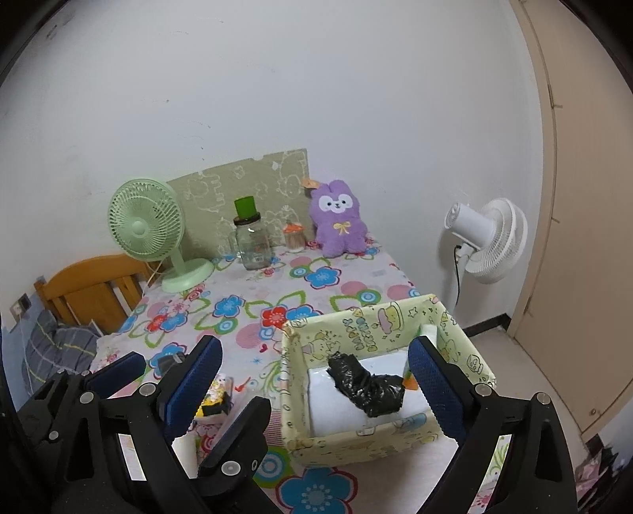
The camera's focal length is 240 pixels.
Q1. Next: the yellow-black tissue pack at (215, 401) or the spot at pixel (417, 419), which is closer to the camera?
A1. the spot at pixel (417, 419)

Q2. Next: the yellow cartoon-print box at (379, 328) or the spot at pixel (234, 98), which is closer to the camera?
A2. the yellow cartoon-print box at (379, 328)

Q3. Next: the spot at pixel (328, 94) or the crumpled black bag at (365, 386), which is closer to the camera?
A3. the crumpled black bag at (365, 386)

